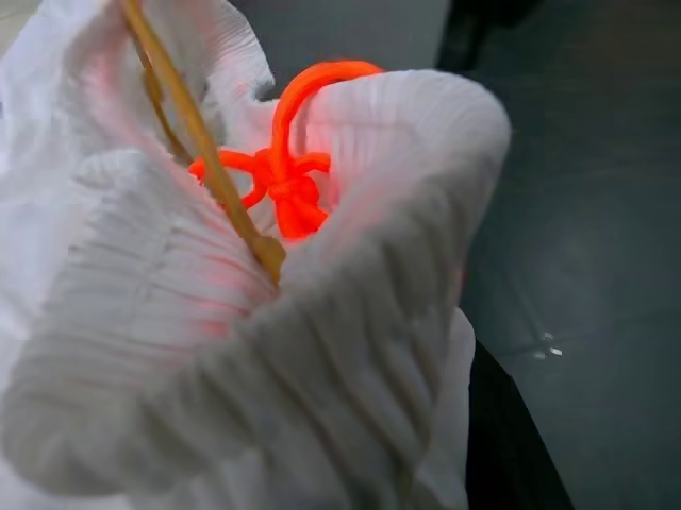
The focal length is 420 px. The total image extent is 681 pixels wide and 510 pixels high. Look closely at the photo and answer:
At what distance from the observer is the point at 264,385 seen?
0.209 feet

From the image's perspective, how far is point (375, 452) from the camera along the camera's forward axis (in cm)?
7.1

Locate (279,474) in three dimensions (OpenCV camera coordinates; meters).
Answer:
(-0.008, 0.034, 0.065)

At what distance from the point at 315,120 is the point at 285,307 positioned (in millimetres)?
45

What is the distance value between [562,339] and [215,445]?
1.04m

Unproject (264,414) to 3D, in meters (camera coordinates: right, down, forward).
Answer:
(-0.010, 0.024, 0.064)

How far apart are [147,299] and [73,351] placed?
1.4 cm

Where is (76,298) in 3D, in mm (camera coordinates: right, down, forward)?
(-47, 8, 77)

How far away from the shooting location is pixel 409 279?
0.07 metres

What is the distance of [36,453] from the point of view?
5.9cm

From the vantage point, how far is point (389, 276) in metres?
0.07

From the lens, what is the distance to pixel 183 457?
2.39 inches

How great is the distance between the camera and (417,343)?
75 mm

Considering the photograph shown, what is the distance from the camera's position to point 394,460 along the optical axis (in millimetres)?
72

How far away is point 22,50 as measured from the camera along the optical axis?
0.12 m

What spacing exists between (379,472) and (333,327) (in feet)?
0.09
